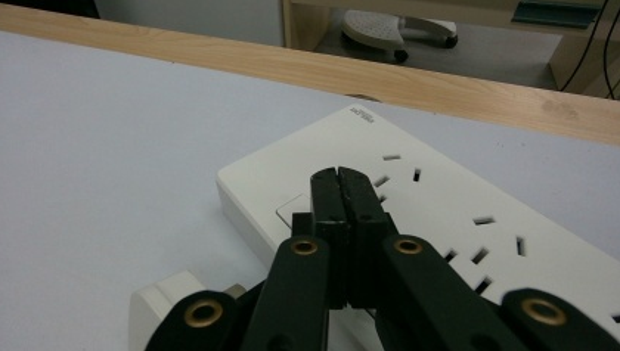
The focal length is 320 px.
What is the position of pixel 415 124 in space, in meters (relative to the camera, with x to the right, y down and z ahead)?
(0.065, -0.031, 0.197)

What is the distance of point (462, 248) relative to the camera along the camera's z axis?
0.354ft

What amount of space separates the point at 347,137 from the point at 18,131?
19.9 centimetres

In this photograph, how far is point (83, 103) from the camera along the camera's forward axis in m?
0.21

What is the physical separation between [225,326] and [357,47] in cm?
179.6

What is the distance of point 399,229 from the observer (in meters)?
0.11

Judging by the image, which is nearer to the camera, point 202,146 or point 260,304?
point 260,304

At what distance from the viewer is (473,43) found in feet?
5.80

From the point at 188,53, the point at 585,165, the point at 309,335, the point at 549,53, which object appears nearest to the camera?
the point at 309,335

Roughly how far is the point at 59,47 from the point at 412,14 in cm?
116.5

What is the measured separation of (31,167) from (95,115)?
0.161 ft

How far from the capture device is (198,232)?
5.58 inches

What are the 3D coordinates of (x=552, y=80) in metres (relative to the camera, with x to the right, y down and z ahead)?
(1.134, -0.445, 1.488)

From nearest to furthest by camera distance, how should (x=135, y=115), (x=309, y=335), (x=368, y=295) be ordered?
(x=309, y=335), (x=368, y=295), (x=135, y=115)

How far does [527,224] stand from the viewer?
115 mm

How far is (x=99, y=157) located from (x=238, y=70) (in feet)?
0.50

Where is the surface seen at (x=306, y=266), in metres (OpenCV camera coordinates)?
(-0.001, 0.017, 0.061)

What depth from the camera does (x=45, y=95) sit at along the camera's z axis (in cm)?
22.3

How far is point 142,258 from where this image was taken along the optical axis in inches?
5.21

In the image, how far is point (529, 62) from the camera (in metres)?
1.61

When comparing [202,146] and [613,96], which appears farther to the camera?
[613,96]

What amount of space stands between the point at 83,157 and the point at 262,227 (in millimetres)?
129

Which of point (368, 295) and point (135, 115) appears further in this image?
point (135, 115)
